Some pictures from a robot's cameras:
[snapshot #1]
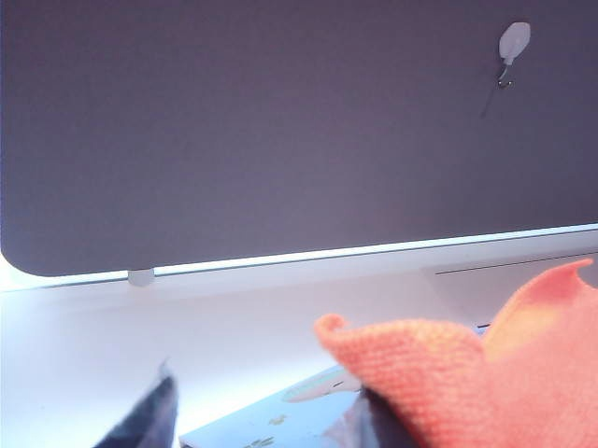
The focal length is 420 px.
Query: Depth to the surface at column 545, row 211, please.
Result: 0.551 meters
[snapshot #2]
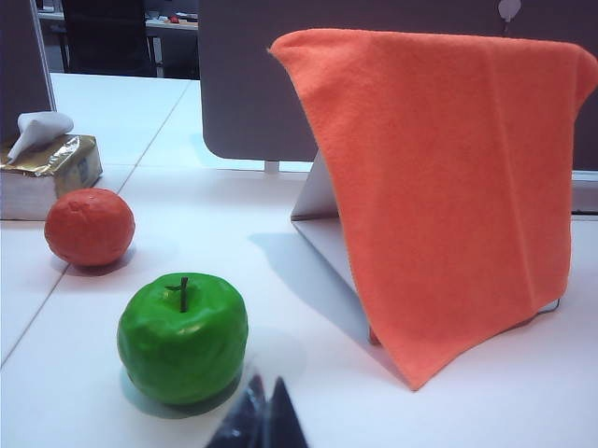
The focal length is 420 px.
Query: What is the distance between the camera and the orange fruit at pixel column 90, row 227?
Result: 0.362 meters
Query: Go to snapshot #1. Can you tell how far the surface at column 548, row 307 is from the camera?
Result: 0.212 meters
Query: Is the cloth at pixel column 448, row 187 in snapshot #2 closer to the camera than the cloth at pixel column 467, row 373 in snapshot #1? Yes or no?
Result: no
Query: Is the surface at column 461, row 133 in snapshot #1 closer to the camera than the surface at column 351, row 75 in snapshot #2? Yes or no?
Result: no
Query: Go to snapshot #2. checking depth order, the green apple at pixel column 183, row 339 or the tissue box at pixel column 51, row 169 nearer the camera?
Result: the green apple
